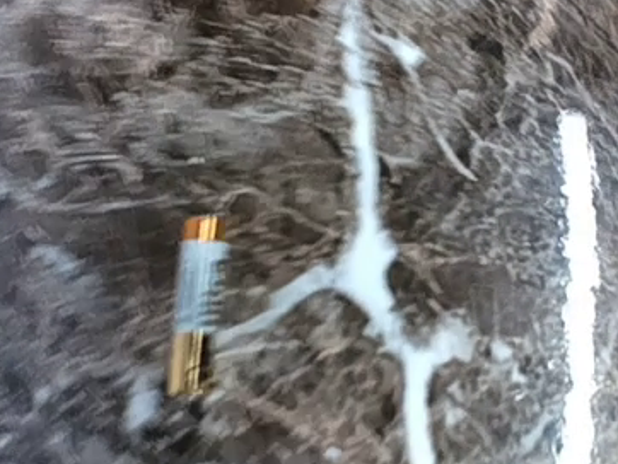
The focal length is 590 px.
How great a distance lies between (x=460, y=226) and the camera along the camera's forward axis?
0.138 metres

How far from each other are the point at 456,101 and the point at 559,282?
0.168 ft

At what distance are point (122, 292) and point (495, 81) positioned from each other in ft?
0.363

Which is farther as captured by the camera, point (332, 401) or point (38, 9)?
point (38, 9)

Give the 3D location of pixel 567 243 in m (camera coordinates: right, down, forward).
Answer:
(0.063, 0.002, 0.134)

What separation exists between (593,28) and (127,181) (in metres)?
0.133

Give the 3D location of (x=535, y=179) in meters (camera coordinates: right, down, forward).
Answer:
(0.055, -0.013, 0.137)

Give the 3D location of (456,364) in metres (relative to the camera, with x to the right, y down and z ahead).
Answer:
(0.035, 0.031, 0.133)

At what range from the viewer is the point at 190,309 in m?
0.134

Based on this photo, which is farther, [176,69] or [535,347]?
[176,69]

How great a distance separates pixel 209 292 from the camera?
5.36 inches

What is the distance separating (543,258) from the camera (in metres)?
0.134

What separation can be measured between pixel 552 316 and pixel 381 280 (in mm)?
43

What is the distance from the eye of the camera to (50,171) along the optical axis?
0.511 ft

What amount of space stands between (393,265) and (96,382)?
83 millimetres

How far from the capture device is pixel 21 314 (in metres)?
0.151

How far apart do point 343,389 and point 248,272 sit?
37 mm

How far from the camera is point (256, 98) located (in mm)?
150

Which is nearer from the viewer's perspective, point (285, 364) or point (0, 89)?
point (285, 364)

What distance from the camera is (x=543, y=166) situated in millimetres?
137

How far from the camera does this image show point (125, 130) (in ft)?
0.505
